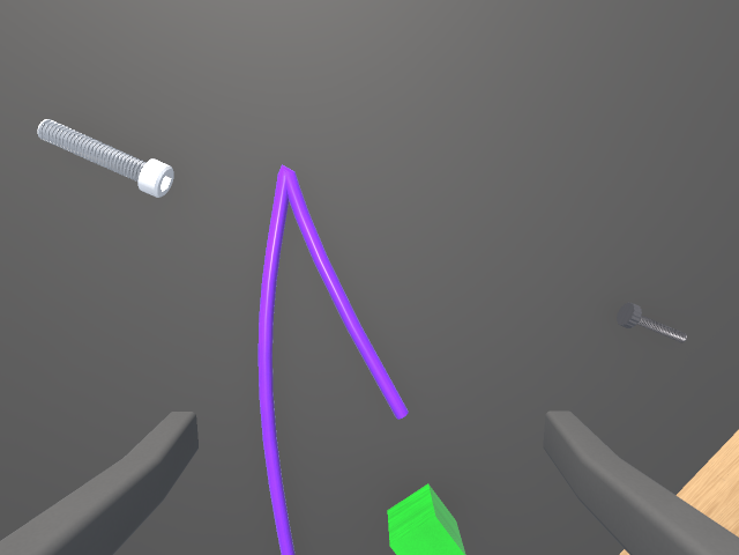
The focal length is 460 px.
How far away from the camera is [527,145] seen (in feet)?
0.703

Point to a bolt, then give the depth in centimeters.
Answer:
(634, 316), 21.4 centimeters

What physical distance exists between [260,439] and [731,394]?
23.9 centimetres

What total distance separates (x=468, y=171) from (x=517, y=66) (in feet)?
0.168

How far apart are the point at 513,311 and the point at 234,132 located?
0.157 m

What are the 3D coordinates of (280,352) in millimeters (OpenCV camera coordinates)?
(-44, 37, 228)

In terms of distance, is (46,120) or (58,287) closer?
(46,120)

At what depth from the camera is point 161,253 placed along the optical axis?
8.68 inches

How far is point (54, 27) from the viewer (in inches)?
8.10

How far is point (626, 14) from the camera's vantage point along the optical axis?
0.677ft

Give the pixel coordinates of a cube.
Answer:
(424,526)

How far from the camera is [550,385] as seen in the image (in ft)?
0.758

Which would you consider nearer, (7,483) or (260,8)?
(260,8)

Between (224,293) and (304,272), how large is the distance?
0.040 meters

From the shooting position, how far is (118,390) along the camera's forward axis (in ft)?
0.756

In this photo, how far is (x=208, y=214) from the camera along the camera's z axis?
0.715 feet

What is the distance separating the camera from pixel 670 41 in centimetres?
20.8

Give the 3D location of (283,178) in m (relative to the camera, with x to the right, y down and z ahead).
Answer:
(-0.039, -0.045, 0.209)
